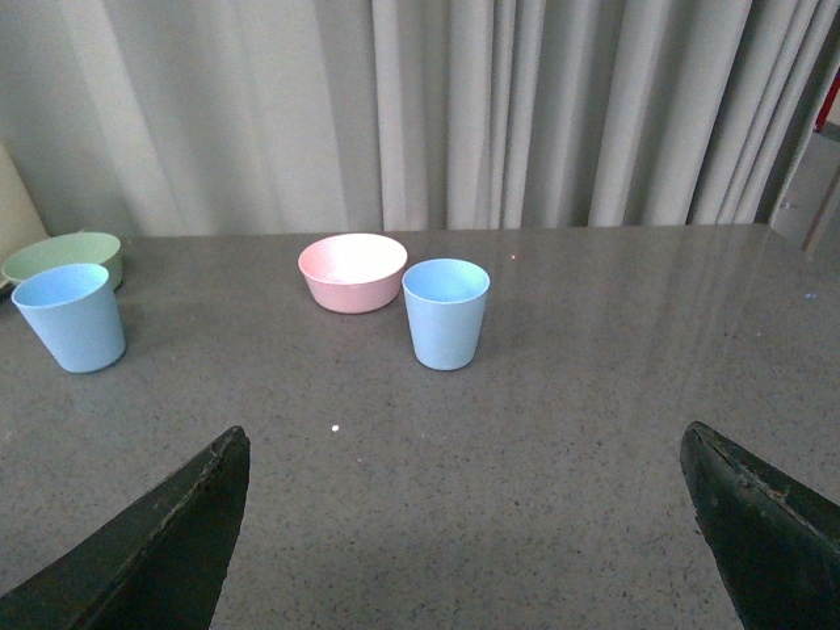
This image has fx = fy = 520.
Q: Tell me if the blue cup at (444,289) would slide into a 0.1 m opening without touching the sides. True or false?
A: True.
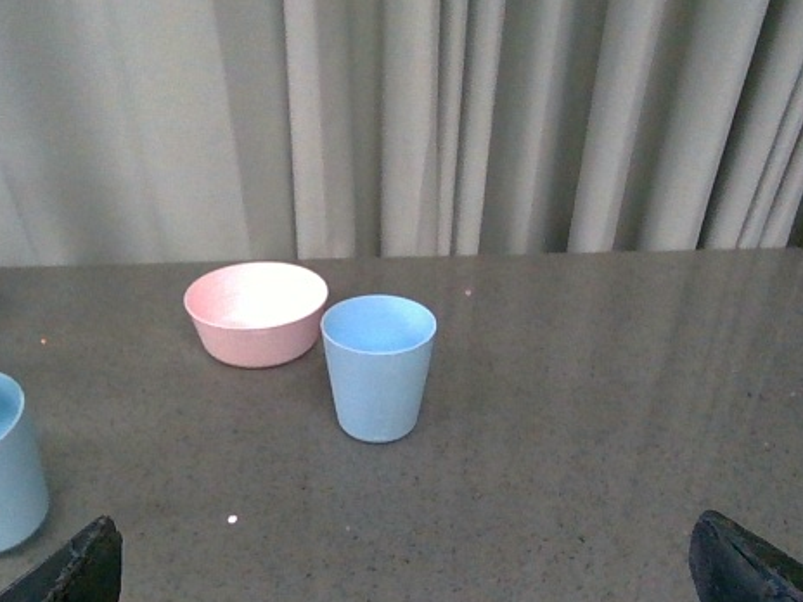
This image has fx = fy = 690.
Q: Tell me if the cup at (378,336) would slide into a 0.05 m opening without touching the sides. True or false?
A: False.
